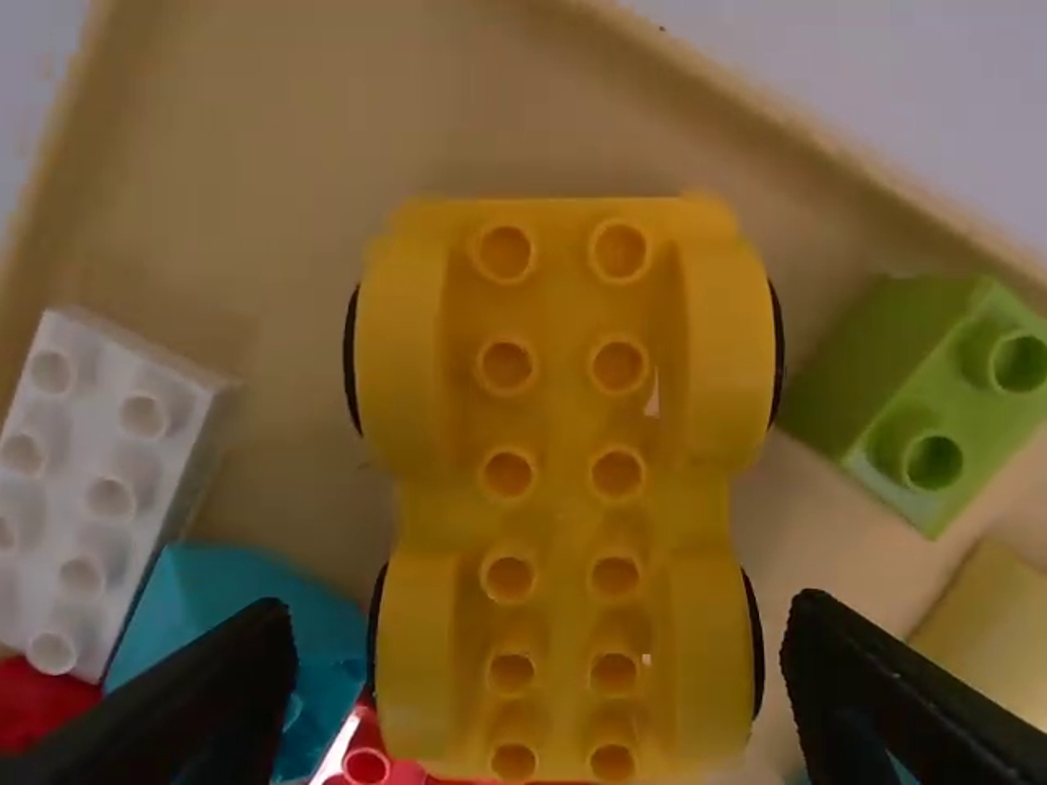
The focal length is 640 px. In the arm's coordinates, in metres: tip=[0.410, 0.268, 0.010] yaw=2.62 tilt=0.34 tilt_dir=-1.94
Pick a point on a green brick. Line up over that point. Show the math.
Green brick: at (925, 401)
Spot straight below the gripper: (540, 630)
Gap right in the picture ≈ 0.057 m
Gap up in the picture ≈ 0.034 m
Picture right, in the arm's axes = (cos(yaw), sin(yaw)) = (cos(2.62), sin(2.62)) = (-0.867, 0.498)
Picture up, in the arm's axes = (-sin(yaw), cos(yaw)) = (-0.498, -0.867)
Move = gap right × picture right + gap up × picture up = 0.057 × (-0.867, 0.498) + 0.034 × (-0.498, -0.867) = (-0.066, -0.001) m
New position = tip + move = (0.410, 0.268) + (-0.066, -0.001) = (0.344, 0.267) m
Length of the move = √((-0.066)² + (-0.001)²) = 0.066 m
Lined up before moving (within 0.02 m)? 0.066 ≥ 0.02, so no
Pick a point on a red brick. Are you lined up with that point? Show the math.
Red brick: at (370, 761)
Spot straight below the gripper: (540, 630)
Gap right in the picture ≈ -0.034 m
Gap up in the picture ≈ -0.039 m
Picture right, in the arm's axes = (cos(yaw), sin(yaw)) = (cos(2.62), sin(2.62)) = (-0.867, 0.498)
Picture up, in the arm's axes = (-sin(yaw), cos(yaw)) = (-0.498, -0.867)
Move = gap right × picture right + gap up × picture up = -0.034 × (-0.867, 0.498) + (-0.039) × (-0.498, -0.867) = (0.049, 0.017) m
New position = tip + move = (0.410, 0.268) + (0.049, 0.017) = (0.459, 0.285) m
Length of the move = √(0.049² + 0.017²) = 0.052 m
Lined up (within 0.02 m)? 0.052 ≥ 0.02, so no
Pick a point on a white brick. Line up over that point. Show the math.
White brick: at (98, 489)
Spot straight below the gripper: (540, 630)
Gap right in the picture ≈ -0.078 m
Gap up in the picture ≈ 0.017 m
Picture right, in the arm's axes = (cos(yaw), sin(yaw)) = (cos(2.62), sin(2.62)) = (-0.867, 0.498)
Picture up, in the arm's axes = (-sin(yaw), cos(yaw)) = (-0.498, -0.867)
Move = gap right × picture right + gap up × picture up = -0.078 × (-0.867, 0.498) + 0.017 × (-0.498, -0.867) = (0.059, -0.054) m
New position = tip + move = (0.410, 0.268) + (0.059, -0.054) = (0.469, 0.214) m
Length of the move = √(0.059² + (-0.054)²) = 0.080 m
Lined up before moving (within 0.02 m)? 0.080 ≥ 0.02, so no
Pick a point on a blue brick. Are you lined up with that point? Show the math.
Blue brick: at (210, 592)
Spot straight below the gripper: (540, 630)
Gap right in the picture ≈ -0.057 m
Gap up in the picture ≈ -0.001 m
Picture right, in the arm's axes = (cos(yaw), sin(yaw)) = (cos(2.62), sin(2.62)) = (-0.867, 0.498)
Picture up, in the arm's axes = (-sin(yaw), cos(yaw)) = (-0.498, -0.867)
Move = gap right × picture right + gap up × picture up = -0.057 × (-0.867, 0.498) + (-0.001) × (-0.498, -0.867) = (0.050, -0.028) m
New position = tip + move = (0.410, 0.268) + (0.050, -0.028) = (0.460, 0.240) m
Length of the move = √(0.050² + (-0.028)²) = 0.057 m
Lined up (within 0.02 m)? 0.057 ≥ 0.02, so no
